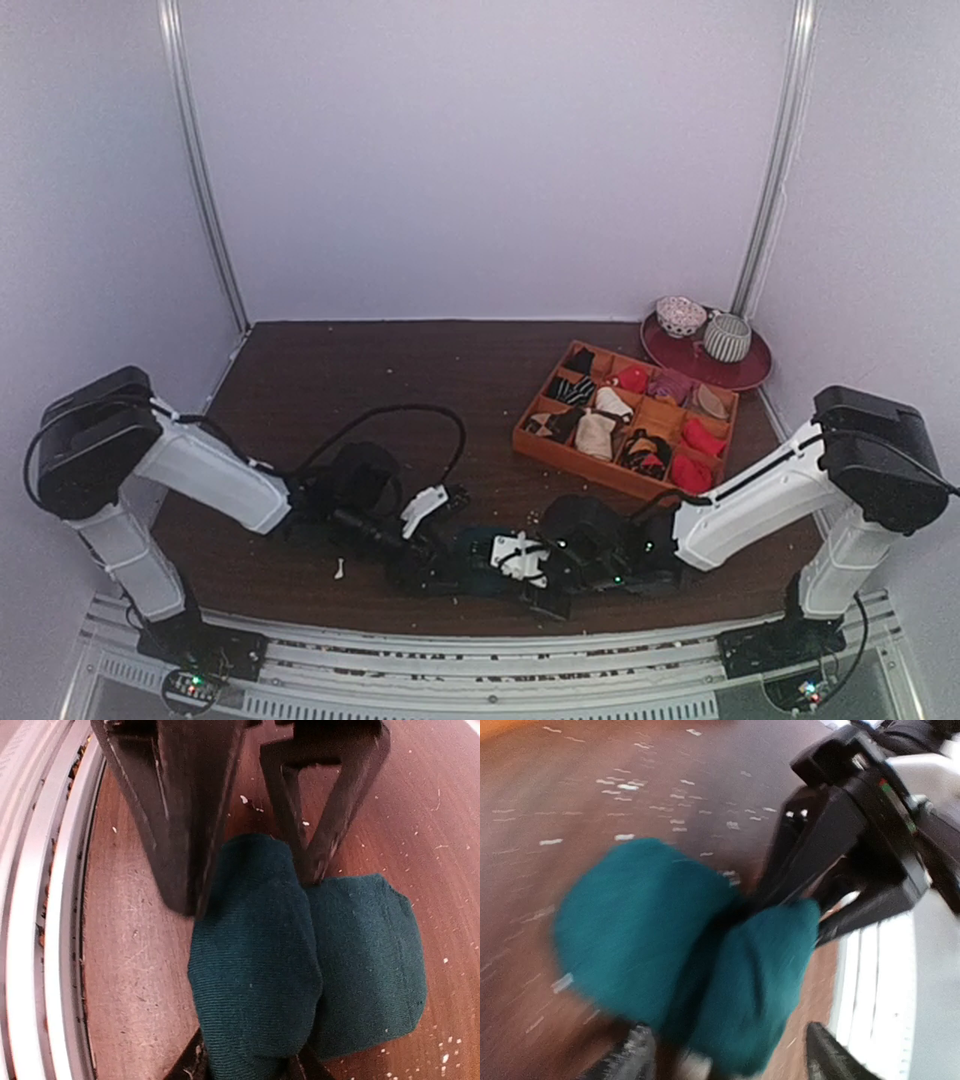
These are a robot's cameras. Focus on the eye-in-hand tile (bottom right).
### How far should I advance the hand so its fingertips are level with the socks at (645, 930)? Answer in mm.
34 mm

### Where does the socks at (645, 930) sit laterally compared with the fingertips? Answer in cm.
3.9 cm to the left

